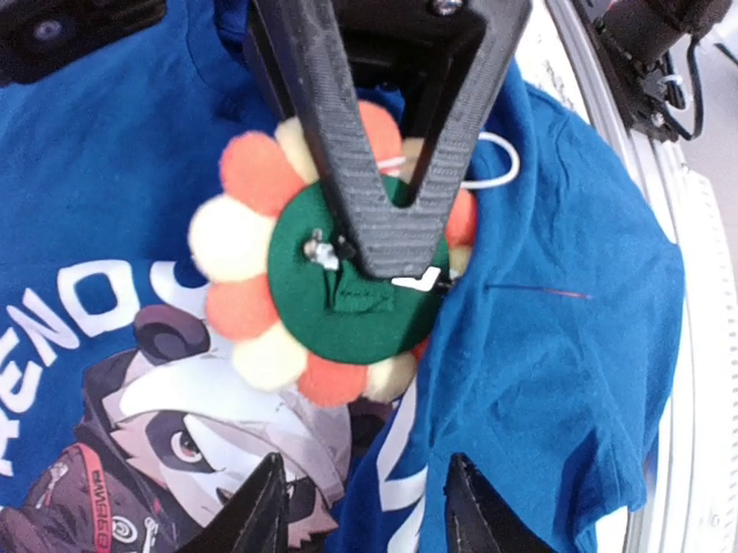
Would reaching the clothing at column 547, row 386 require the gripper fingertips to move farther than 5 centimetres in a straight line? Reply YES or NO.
YES
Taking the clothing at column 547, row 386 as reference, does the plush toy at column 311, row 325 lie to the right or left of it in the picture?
left
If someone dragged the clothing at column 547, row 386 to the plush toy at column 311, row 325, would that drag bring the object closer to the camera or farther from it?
closer
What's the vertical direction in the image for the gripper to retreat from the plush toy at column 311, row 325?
down
